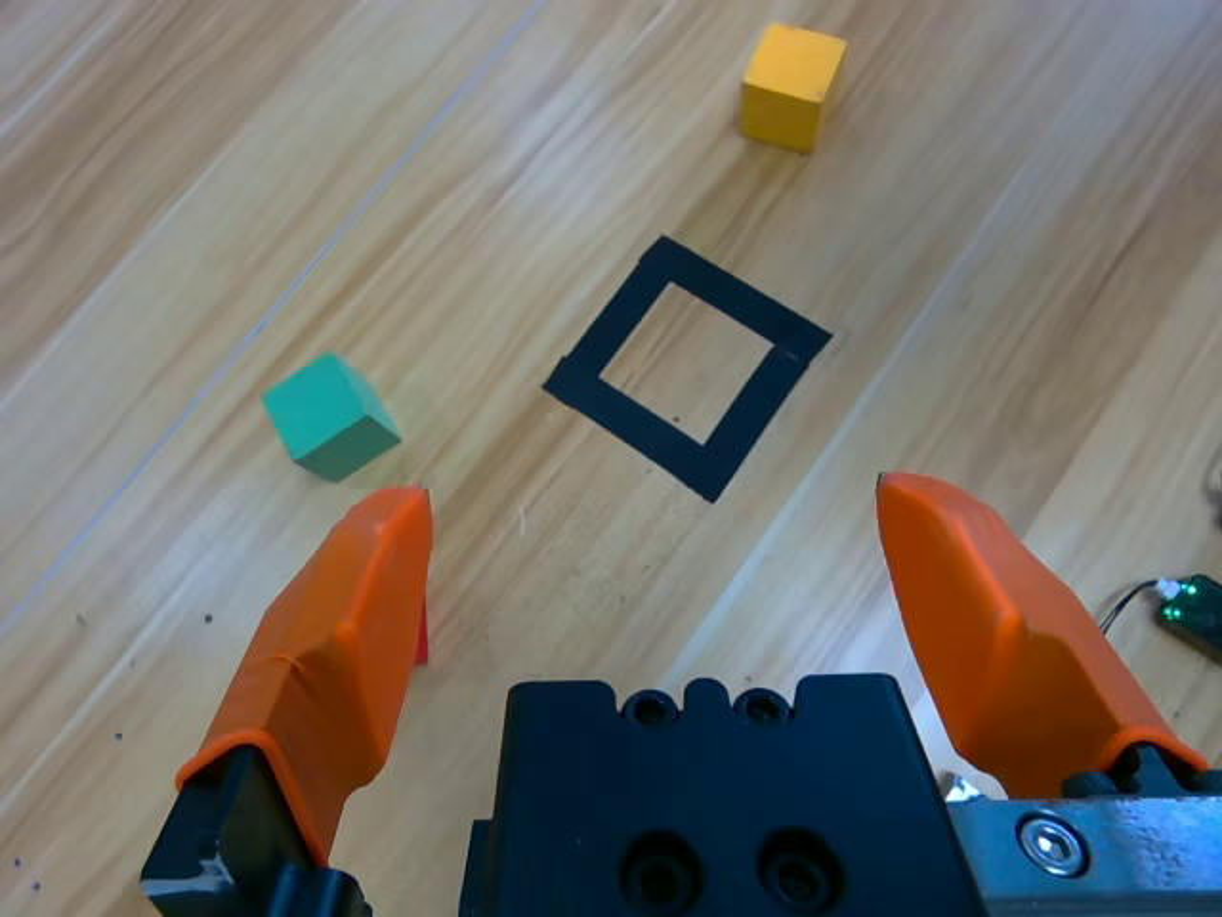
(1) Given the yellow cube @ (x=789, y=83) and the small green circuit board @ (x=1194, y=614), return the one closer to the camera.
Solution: The small green circuit board
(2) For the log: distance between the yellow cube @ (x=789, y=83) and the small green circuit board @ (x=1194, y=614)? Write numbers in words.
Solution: Two hundred ninety-one millimetres
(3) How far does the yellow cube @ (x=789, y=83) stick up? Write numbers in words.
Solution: Thirty-nine millimetres
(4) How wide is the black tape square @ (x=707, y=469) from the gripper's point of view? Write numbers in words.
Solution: One hundred one millimetres
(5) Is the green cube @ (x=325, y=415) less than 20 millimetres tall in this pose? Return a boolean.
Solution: False
